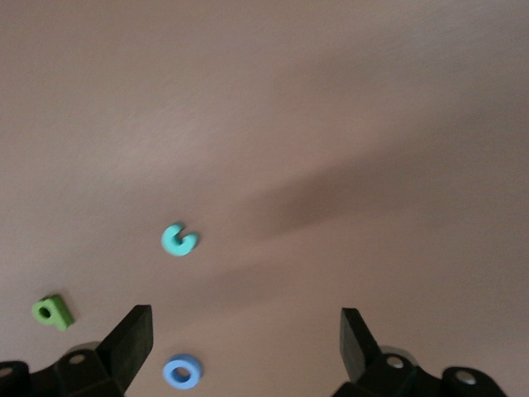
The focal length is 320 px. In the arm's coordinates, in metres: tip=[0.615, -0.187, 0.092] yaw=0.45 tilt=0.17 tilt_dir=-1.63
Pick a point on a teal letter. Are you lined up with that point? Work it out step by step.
Teal letter: pixel (178, 240)
Spot straight below the gripper: (264, 250)
Offset right in the picture ≈ -0.071 m
Offset up in the picture ≈ 0.009 m
Picture right, in the arm's axes = (cos(yaw), sin(yaw)) = (cos(0.45), sin(0.45)) = (0.900, 0.435)
Picture up, in the arm's axes = (-sin(yaw), cos(yaw)) = (-0.435, 0.900)
Move = offset right × picture right + offset up × picture up = -0.071 × (0.900, 0.435) + 0.009 × (-0.435, 0.900) = (-0.068, -0.023) m
New position = tip + move = (0.615, -0.187) + (-0.068, -0.023) = (0.547, -0.210) m
Distance to move = √((-0.068)² + (-0.023)²) = 0.072 m
Lined up (within 0.02 m)? 0.072 ≥ 0.02, so no
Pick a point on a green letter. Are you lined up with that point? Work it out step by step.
Green letter: pixel (52, 311)
Spot straight below the gripper: (264, 250)
Offset right in the picture ≈ -0.193 m
Offset up in the picture ≈ -0.059 m
Picture right, in the arm's axes = (cos(yaw), sin(yaw)) = (cos(0.45), sin(0.45)) = (0.900, 0.435)
Picture up, in the arm's axes = (-sin(yaw), cos(yaw)) = (-0.435, 0.900)
Move = offset right × picture right + offset up × picture up = -0.193 × (0.900, 0.435) + (-0.059) × (-0.435, 0.900) = (-0.148, -0.137) m
New position = tip + move = (0.615, -0.187) + (-0.148, -0.137) = (0.467, -0.324) m
Distance to move = √((-0.148)² + (-0.137)²) = 0.202 m
Lined up (within 0.02 m)? 0.202 ≥ 0.02, so no
